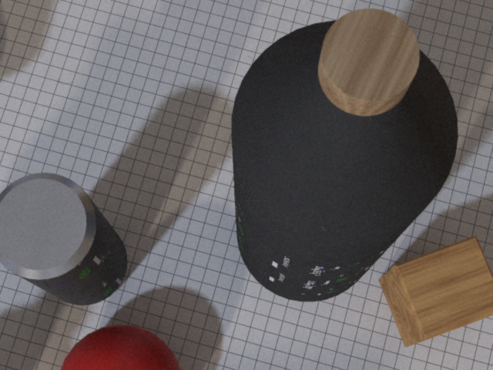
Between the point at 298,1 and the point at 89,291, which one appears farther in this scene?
the point at 298,1

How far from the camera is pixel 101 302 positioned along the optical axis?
1.914ft

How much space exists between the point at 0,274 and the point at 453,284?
27.5 centimetres

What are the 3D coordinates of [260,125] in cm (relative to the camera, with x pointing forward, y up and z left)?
(34.6, 2.2, -0.5)

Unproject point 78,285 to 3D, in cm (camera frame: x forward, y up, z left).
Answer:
(50.0, -5.3, 8.9)

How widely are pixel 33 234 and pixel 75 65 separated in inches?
7.50

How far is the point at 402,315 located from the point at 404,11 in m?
0.21

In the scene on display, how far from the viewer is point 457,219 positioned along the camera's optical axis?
59.5cm

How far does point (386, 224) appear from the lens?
1.162 ft

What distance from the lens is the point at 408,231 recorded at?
0.59 meters

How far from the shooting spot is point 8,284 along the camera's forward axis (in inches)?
23.06

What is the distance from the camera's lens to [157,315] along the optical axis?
0.58m

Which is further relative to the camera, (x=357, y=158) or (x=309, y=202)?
(x=309, y=202)

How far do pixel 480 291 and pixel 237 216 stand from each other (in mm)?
144

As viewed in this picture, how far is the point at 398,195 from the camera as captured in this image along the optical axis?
344 mm

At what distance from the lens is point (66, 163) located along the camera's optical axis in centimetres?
60.3

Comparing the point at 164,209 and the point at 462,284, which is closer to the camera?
the point at 462,284
